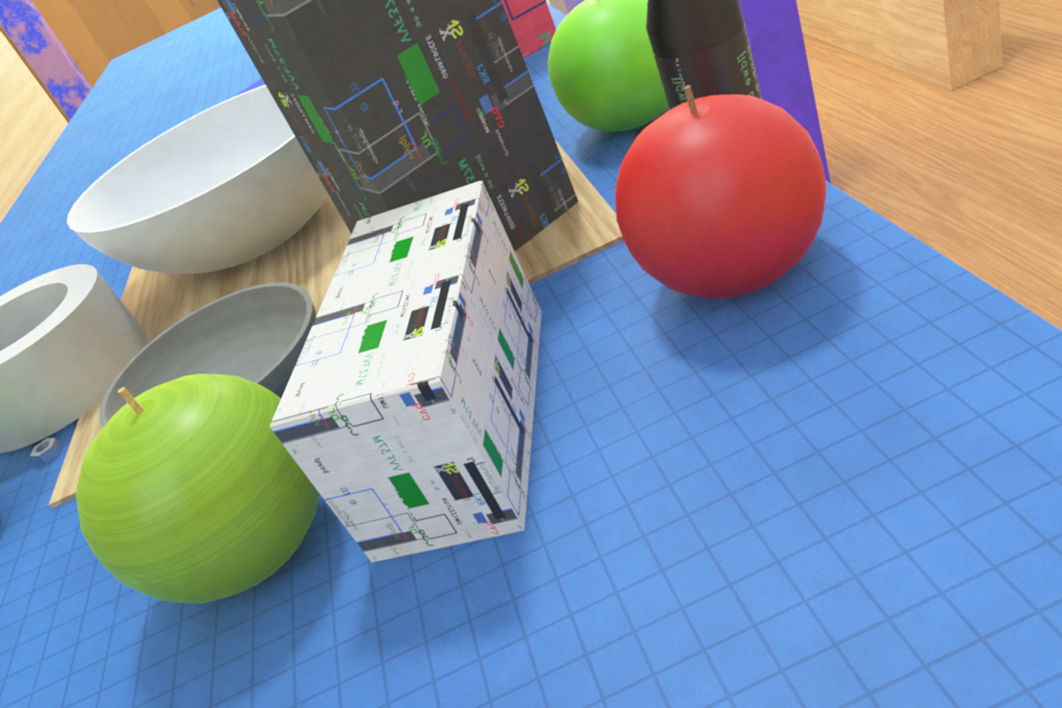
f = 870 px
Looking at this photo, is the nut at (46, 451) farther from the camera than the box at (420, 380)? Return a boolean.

true

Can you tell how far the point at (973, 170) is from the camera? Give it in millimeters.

1820

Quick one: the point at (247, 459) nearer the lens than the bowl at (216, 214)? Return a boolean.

true

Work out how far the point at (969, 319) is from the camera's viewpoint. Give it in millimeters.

293

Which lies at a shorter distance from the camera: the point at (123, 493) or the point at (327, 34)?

point at (123, 493)

